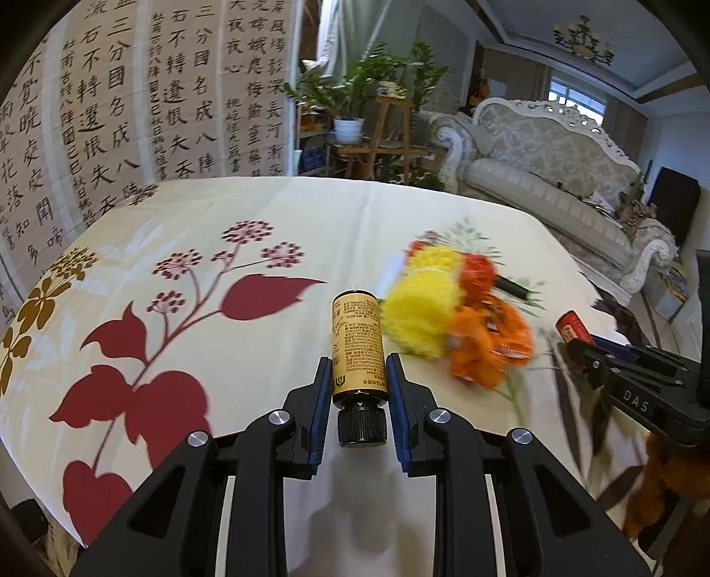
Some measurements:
Depth comparison of the surface at (317,150) and the yellow-labelled bottle at (357,351): the farther is the surface at (317,150).
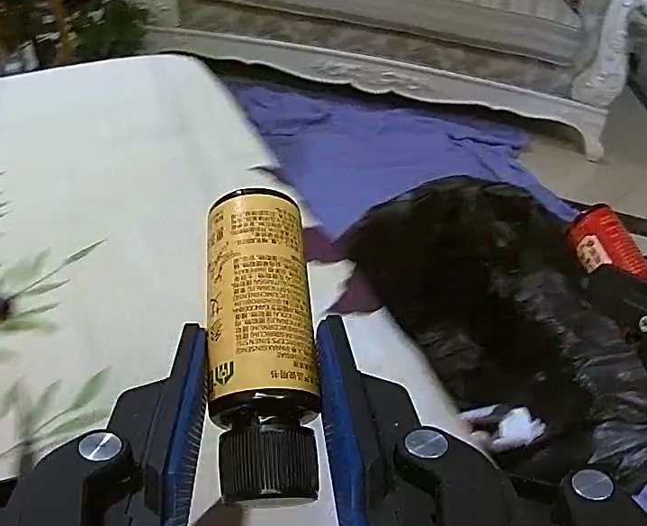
Depth comparison of the cream floral cloth at (40,159) and the yellow bottle at (259,312): the farther is the cream floral cloth.
